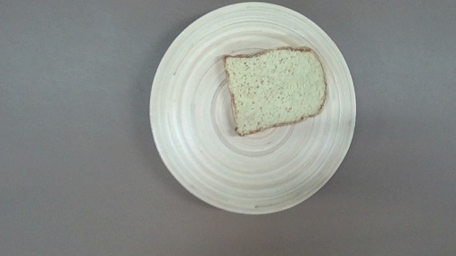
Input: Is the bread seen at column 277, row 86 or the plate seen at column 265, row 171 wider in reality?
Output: the plate
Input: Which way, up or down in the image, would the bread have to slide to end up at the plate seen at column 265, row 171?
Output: down
